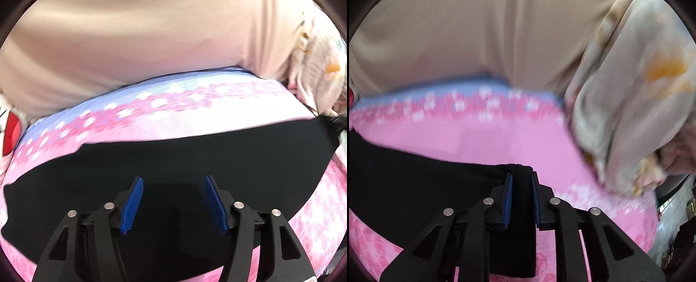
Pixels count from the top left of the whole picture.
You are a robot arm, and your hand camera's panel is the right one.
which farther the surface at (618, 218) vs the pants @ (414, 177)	surface at (618, 218)
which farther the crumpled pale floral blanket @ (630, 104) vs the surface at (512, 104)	surface at (512, 104)
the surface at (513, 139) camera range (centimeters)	25.2
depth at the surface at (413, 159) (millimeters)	177
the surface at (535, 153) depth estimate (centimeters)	23.7
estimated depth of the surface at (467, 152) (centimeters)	21.7
